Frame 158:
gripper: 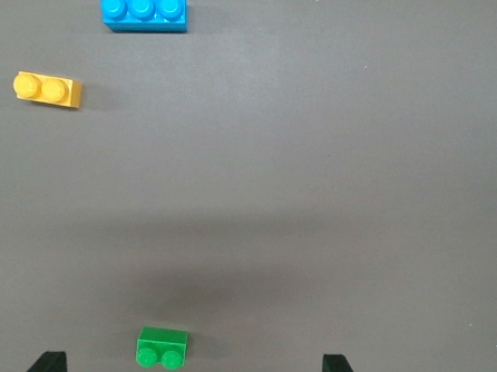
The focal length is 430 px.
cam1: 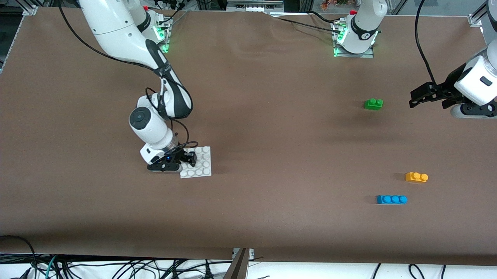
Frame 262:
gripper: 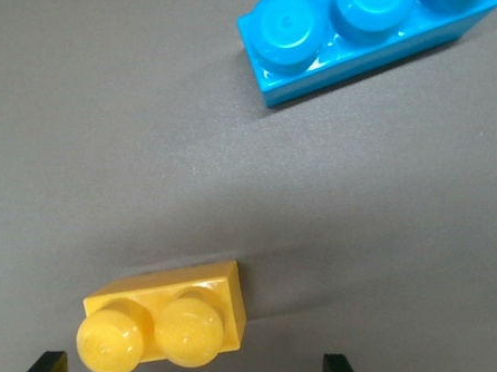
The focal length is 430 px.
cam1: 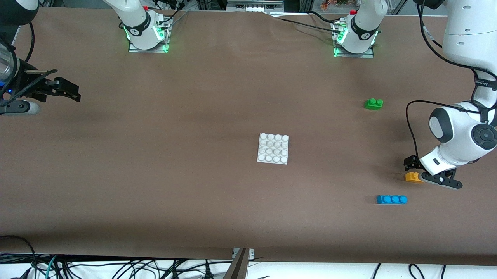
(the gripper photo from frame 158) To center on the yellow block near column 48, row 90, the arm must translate left.
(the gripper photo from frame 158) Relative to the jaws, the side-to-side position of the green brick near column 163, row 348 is 7.0cm left.
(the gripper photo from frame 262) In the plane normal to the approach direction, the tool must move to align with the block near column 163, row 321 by 1.2cm left and 1.8cm up.
